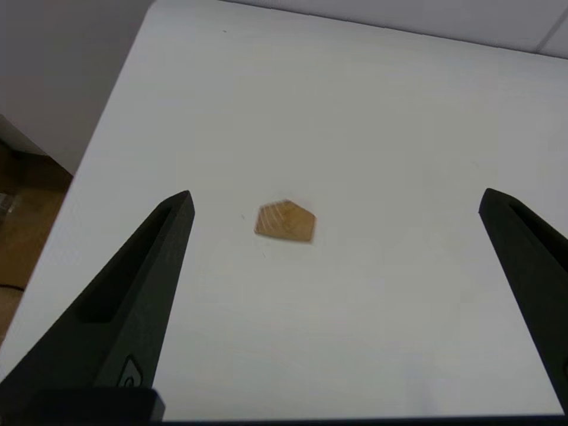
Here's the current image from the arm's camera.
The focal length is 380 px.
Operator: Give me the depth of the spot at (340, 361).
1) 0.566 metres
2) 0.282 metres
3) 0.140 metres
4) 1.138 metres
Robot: 2
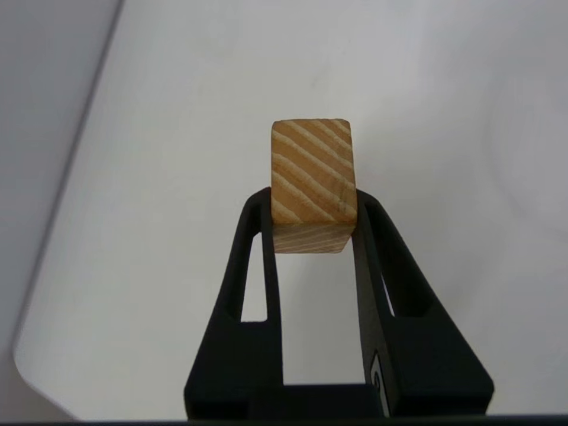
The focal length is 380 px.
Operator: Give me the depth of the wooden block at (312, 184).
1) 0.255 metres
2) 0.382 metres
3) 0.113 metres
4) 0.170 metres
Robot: 3
